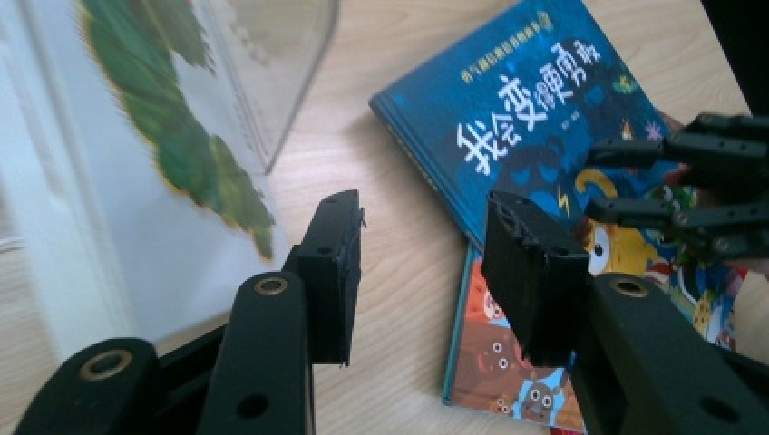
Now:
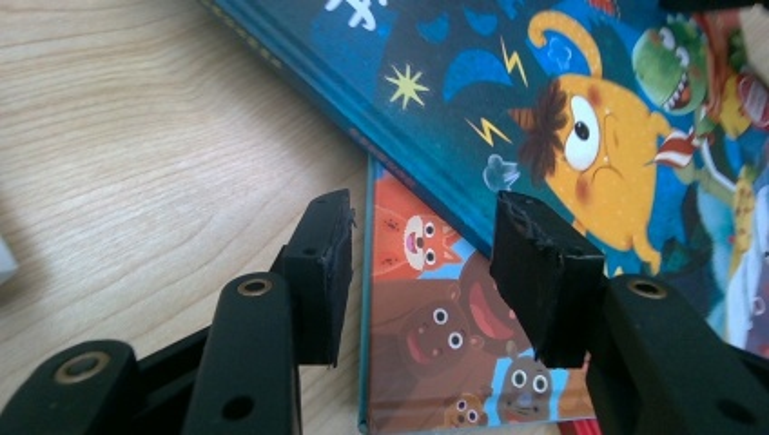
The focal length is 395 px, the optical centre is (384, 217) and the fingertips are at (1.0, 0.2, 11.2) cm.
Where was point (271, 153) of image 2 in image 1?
[413, 230]
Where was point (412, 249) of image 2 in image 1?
[488, 305]
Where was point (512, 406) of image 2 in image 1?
[528, 410]
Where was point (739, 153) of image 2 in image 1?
[705, 279]
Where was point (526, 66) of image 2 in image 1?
[571, 204]
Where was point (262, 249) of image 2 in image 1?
[401, 287]
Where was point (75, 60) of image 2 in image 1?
[323, 162]
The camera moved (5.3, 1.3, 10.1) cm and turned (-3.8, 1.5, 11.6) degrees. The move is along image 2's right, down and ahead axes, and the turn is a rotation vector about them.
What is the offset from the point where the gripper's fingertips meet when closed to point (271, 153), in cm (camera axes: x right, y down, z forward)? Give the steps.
In image 1: (413, 230)
Lens distortion: small
Without the rotation = (413, 230) rotated by (3.8, -1.5, -11.6) degrees = (402, 199)
Parallax in x = 402 - 271 = 131 px
Pixels from centre = 402 - 384 = 18 px
Depth = (focal length * move right - pixels from centre * move ahead) / parallax = (395 * 5.3 - 18 * 10.1) / 131 = (2093.5 - 181.8) / 131 = 1911.7 / 131 = 14.6 cm
Right of the camera = (x - centre x) * depth / focal length = (271 - 384) * 14.6 / 395 = -4.2 cm
Down from the camera = (y - centre y) * depth / focal length = (153 - 217) * 14.6 / 395 = -2.4 cm
Offset = (right, down, depth) - fingertips = (-4.2, -2.4, 14.6) - (1.0, 0.2, 11.2) = (-5.2, -2.6, 3.4) cm
Would closing now pinch that exact spot? no
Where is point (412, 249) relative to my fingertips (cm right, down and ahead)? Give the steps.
In image 1: (488, 305)
Lens distortion: small
Without the rotation = (488, 305) rotated by (3.8, -1.5, -11.6) degrees = (489, 256)
Parallax in x = 489 - 412 = 77 px
Pixels from centre = 489 - 384 = 105 px
Depth = (focal length * move right - pixels from centre * move ahead) / parallax = (395 * 5.3 - 105 * 10.1) / 77 = (2093.5 - 1060.5) / 77 = 1033 / 77 = 13.4 cm
Right of the camera = (x - centre x) * depth / focal length = (412 - 384) * 13.4 / 395 = 0.9 cm
Down from the camera = (y - centre y) * depth / focal length = (249 - 217) * 13.4 / 395 = 1.1 cm
Offset = (right, down, depth) - fingertips = (0.9, 1.1, 13.4) - (1.0, 0.2, 11.2) = (-0.1, 0.9, 2.2) cm
Would closing now pinch that exact spot? no
